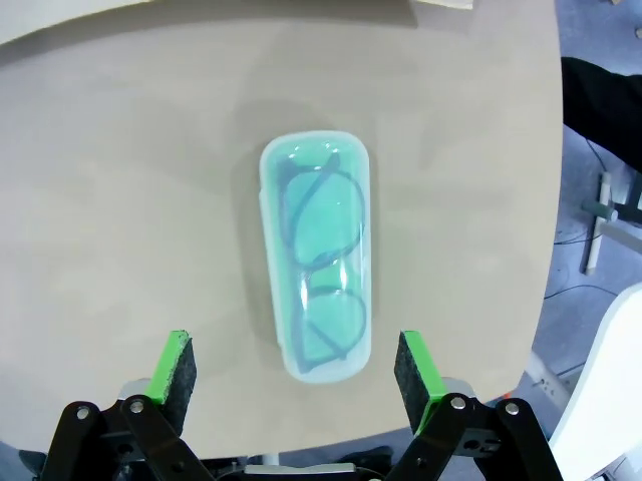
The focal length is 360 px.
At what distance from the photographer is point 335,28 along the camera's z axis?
0.614 feet

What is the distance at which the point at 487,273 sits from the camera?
0.265 metres

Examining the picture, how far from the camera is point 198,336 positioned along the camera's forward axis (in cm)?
24.3

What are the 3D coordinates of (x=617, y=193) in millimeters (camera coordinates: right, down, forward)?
(1431, -263, 1325)

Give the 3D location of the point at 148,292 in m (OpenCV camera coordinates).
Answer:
(-0.117, 0.030, 0.226)

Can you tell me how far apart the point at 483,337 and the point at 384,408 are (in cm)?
10.7

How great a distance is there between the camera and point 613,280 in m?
1.518

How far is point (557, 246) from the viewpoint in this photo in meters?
1.354

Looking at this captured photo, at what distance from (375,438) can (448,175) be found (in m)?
1.665

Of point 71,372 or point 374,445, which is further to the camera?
point 374,445

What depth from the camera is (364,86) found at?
7.97 inches

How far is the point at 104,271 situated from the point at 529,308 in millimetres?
344

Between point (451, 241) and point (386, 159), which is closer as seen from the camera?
point (386, 159)

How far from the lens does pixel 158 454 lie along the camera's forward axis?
70 millimetres

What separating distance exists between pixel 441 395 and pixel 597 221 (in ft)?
5.657

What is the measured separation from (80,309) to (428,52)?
29.7cm

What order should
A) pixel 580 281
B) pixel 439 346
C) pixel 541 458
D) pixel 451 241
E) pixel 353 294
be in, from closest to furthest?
pixel 541 458 < pixel 353 294 < pixel 451 241 < pixel 439 346 < pixel 580 281

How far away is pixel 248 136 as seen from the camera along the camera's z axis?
7.98 inches

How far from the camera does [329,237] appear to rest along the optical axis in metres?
0.205

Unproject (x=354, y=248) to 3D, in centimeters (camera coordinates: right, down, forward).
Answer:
(1.9, 0.0, 21.1)

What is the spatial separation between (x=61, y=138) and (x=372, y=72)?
0.199m

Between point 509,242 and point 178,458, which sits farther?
point 509,242

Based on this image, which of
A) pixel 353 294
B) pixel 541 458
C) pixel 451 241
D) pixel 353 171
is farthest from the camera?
pixel 451 241
